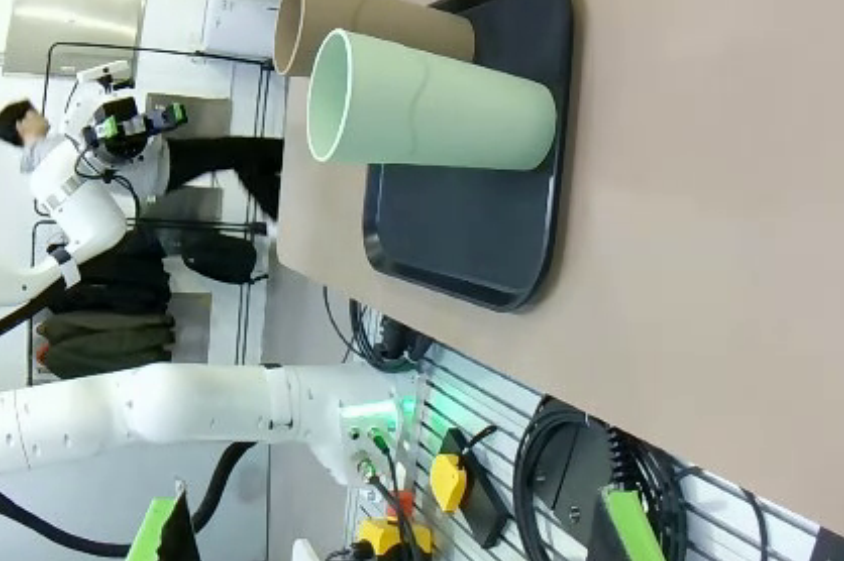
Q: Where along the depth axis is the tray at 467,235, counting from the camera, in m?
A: about 0.610 meters
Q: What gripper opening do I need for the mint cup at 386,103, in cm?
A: about 7.3 centimeters
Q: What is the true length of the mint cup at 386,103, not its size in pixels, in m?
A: about 0.172 meters
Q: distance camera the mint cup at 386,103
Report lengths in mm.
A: about 434 millimeters
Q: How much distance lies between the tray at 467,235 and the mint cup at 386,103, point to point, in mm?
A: about 200 millimeters
